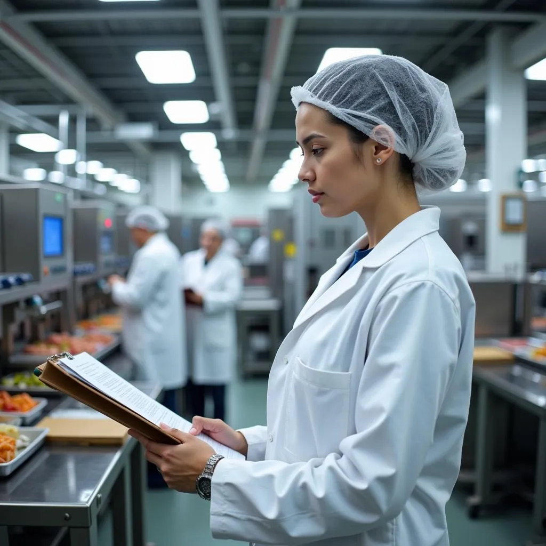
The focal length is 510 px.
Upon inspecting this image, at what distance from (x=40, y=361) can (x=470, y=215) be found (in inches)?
147

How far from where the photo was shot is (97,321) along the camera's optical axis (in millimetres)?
3805

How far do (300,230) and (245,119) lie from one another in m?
4.61

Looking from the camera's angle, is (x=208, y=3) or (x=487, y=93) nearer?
(x=208, y=3)

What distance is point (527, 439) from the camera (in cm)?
296

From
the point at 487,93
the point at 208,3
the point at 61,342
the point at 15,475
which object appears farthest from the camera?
the point at 487,93

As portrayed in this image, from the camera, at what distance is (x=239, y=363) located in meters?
5.58

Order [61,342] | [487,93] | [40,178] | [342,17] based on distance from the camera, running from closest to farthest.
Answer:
[61,342] < [342,17] < [487,93] < [40,178]

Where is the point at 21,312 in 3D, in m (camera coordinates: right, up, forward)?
(-1.11, -0.18, 2.23)

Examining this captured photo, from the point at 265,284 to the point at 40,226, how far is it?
5683 mm

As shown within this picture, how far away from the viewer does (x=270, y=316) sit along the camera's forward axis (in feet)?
17.6

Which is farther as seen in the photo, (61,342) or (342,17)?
(342,17)

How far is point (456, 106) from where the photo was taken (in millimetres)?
5879

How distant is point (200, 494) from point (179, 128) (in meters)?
8.26

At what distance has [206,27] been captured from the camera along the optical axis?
3.74m

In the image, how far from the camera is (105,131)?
26.5ft

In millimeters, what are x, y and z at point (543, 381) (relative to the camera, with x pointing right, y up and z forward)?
(1308, -524, 2441)

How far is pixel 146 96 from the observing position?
6.76 metres

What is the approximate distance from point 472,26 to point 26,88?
497cm

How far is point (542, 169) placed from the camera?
288 inches

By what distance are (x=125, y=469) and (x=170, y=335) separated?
159cm

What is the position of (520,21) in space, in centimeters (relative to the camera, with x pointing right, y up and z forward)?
(207, 211, 423)

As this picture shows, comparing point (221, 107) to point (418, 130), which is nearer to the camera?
point (418, 130)
